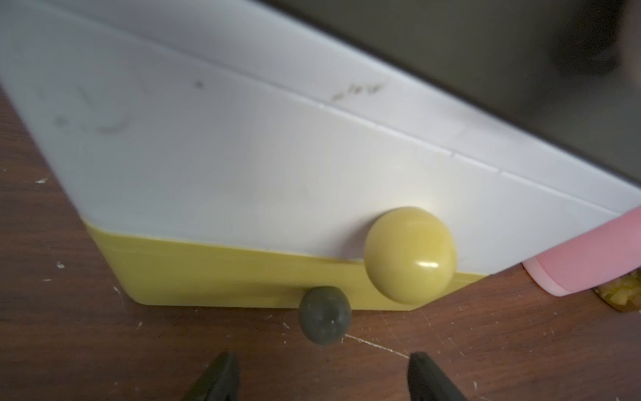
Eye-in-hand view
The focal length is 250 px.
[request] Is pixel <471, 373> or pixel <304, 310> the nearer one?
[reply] pixel <304, 310>
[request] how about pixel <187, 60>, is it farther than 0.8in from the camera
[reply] yes
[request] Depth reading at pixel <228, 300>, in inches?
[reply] approx. 5in
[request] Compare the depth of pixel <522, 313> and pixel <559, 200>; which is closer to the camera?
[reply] pixel <559, 200>
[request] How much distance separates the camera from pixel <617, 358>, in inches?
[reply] approx. 11in
